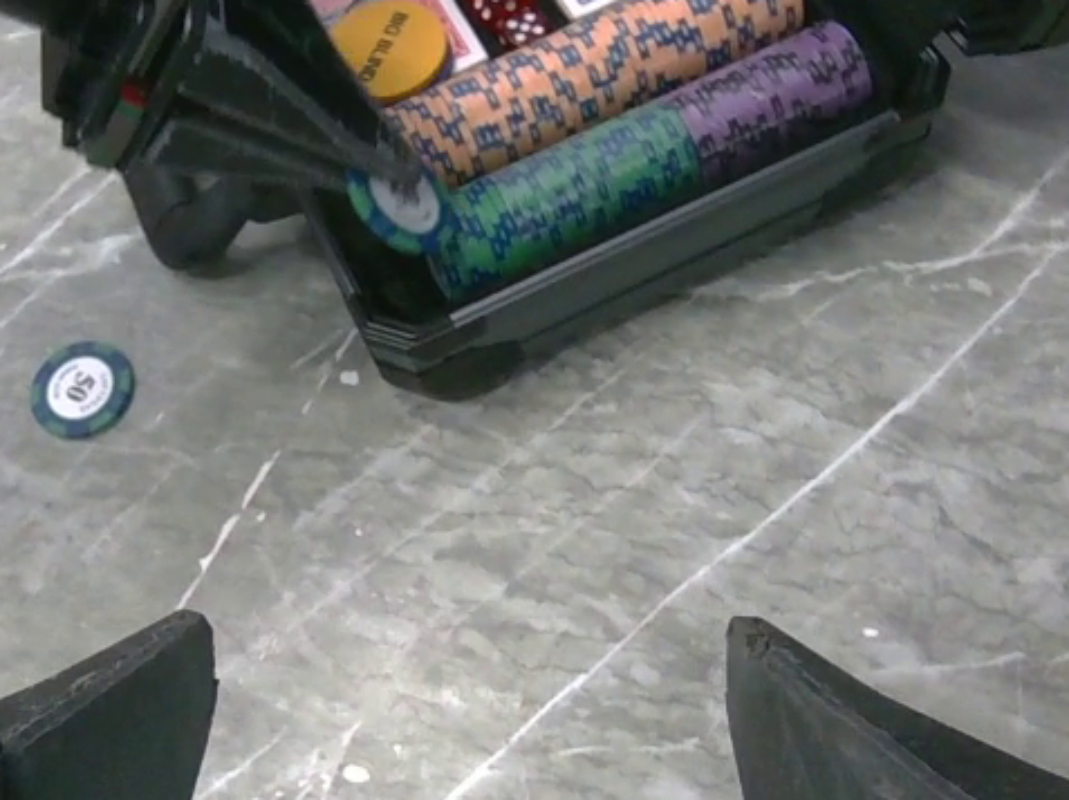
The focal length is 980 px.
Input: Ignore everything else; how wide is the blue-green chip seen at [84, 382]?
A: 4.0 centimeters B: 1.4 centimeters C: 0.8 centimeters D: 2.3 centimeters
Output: A
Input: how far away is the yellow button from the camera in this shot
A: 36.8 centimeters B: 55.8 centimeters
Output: A
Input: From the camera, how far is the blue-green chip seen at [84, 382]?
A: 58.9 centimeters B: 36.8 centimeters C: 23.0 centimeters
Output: B
